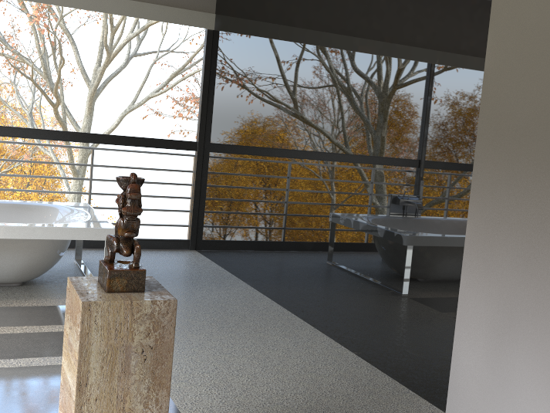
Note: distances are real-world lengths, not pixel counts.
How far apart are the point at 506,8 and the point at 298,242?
7.49ft

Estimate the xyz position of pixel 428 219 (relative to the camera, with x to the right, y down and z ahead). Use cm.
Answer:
(77, 7, 342)

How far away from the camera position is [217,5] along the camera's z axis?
21.5ft

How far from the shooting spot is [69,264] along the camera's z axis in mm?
5719

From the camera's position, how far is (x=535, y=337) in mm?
2749

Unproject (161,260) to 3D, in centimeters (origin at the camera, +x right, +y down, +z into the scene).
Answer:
(-103, 49, 622)

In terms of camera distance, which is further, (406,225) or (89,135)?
(89,135)

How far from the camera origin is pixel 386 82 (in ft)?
12.5

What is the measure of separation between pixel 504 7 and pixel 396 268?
143 centimetres

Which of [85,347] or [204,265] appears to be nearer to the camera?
[85,347]

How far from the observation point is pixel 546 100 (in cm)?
273

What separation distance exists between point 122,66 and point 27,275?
16263mm

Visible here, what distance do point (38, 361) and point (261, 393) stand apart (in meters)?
1.13

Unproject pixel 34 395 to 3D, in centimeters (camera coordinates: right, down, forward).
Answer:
(-105, 83, 304)

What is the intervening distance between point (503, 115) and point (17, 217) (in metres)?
3.92

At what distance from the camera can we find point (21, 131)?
6.09 metres

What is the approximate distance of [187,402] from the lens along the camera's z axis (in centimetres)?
311

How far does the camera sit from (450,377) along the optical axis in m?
3.22

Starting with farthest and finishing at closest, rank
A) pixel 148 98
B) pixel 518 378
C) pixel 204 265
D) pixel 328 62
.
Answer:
1. pixel 148 98
2. pixel 204 265
3. pixel 328 62
4. pixel 518 378

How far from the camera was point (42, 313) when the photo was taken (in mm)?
4279

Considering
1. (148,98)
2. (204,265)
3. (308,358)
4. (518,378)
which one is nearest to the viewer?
(518,378)

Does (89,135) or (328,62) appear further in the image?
(89,135)

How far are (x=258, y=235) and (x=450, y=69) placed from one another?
248 centimetres
